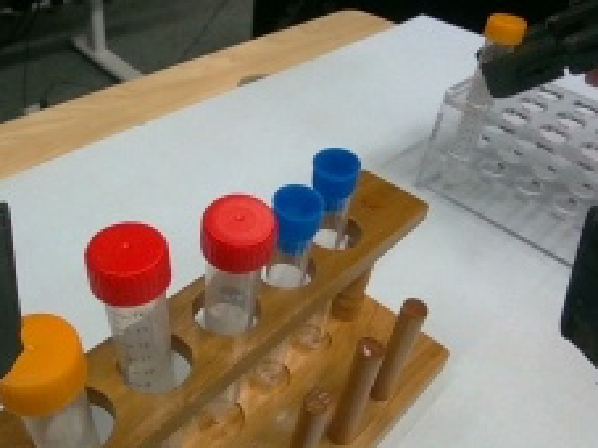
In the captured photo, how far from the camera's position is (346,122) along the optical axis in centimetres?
46.6

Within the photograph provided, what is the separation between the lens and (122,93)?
0.50 metres

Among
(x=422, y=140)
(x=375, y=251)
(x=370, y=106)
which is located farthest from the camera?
(x=370, y=106)

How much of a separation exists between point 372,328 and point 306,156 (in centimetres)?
17.0

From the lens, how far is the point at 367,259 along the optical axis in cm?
22.3

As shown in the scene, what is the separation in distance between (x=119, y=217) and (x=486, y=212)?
0.769 feet

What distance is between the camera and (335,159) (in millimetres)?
202

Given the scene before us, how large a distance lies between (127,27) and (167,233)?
1.93m

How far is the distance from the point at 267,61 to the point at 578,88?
0.30 m

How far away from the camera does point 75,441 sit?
14.1cm

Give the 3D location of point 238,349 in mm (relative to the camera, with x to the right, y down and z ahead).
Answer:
(-19, 39, 180)

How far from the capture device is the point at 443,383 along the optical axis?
28.7 cm

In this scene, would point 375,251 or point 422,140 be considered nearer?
point 375,251

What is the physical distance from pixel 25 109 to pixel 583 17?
153.2 cm

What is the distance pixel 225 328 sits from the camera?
0.587ft

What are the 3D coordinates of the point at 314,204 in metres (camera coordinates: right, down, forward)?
(0.005, -0.006, 0.183)

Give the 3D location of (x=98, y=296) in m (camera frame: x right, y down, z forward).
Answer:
(-0.050, 0.018, 0.140)

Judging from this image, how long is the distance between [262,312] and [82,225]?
186mm

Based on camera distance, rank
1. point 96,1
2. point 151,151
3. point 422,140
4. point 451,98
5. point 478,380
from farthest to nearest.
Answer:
point 96,1, point 422,140, point 151,151, point 451,98, point 478,380

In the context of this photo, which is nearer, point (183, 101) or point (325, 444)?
point (325, 444)

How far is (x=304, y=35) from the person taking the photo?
25.38 inches

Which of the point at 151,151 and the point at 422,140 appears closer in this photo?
the point at 151,151

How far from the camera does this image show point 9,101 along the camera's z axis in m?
1.57
